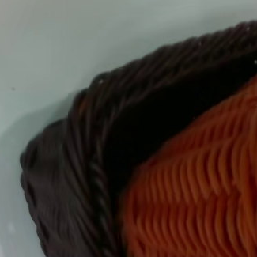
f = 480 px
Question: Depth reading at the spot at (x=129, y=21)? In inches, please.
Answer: 12.5 inches

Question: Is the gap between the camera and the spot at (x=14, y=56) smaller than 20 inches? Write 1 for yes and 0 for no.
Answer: 1

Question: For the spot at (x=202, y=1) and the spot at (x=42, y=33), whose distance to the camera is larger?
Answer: the spot at (x=202, y=1)

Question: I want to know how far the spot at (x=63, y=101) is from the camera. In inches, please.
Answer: 11.3 inches

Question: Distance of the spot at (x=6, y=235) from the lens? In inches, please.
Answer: 10.6 inches

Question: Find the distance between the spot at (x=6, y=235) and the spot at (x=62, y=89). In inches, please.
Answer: 3.5 inches

